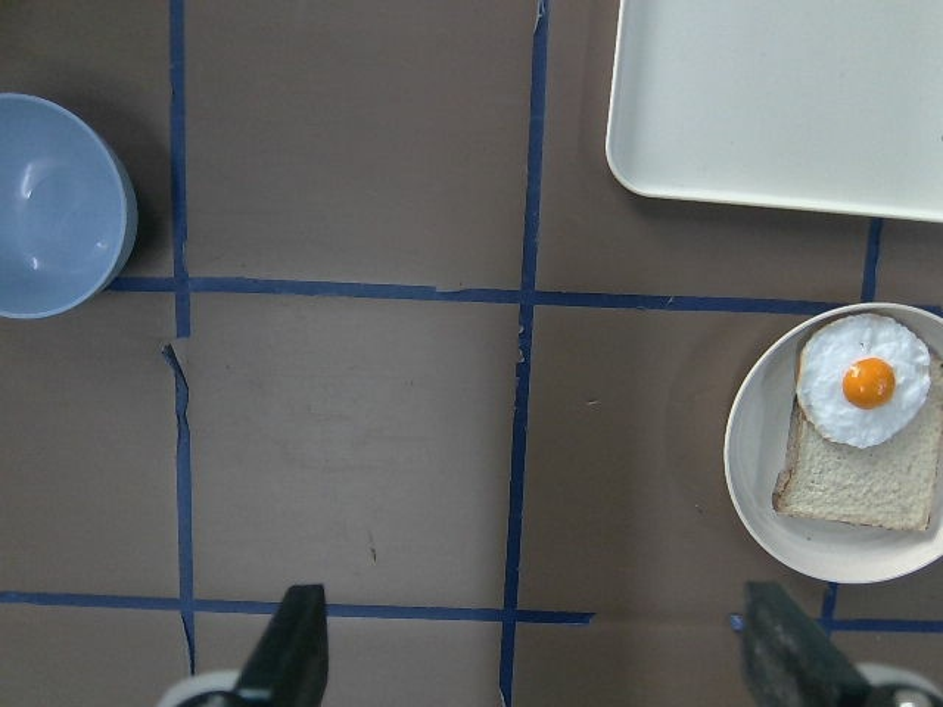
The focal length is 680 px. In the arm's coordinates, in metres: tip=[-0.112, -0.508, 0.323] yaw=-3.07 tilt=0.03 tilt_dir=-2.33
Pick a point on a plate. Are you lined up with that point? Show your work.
Plate: at (830, 551)
Spot straight below the gripper: (487, 392)
Gap right in the image ~ 0.249 m
Gap up in the image ~ -0.123 m
Image right, in the arm's axes = (cos(yaw), sin(yaw)) = (cos(-3.07), sin(-3.07)) = (-0.997, -0.072)
Image up, in the arm's axes = (-sin(yaw), cos(yaw)) = (0.072, -0.997)
Move = gap right * image right + gap up * image up = 0.249 * (-0.997, -0.072) + (-0.123) * (0.072, -0.997) = (-0.257, 0.105) m
Target = tip + move = (-0.112, -0.508) + (-0.257, 0.105) = (-0.369, -0.403) m
Distance to move = sqrt((-0.257)**2 + 0.105**2) = 0.278 m
Lined up (within 0.02 m)? 0.278 >= 0.02, so no
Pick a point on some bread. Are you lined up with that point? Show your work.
Bread: at (881, 485)
Spot straight below the gripper: (487, 392)
Gap right in the image ~ 0.280 m
Gap up in the image ~ -0.071 m
Image right, in the arm's axes = (cos(yaw), sin(yaw)) = (cos(-3.07), sin(-3.07)) = (-0.997, -0.072)
Image up, in the arm's axes = (-sin(yaw), cos(yaw)) = (0.072, -0.997)
Move = gap right * image right + gap up * image up = 0.280 * (-0.997, -0.072) + (-0.071) * (0.072, -0.997) = (-0.284, 0.051) m
Target = tip + move = (-0.112, -0.508) + (-0.284, 0.051) = (-0.396, -0.457) m
Distance to move = sqrt((-0.284)**2 + 0.051**2) = 0.289 m
Lined up (within 0.02 m)? 0.289 >= 0.02, so no
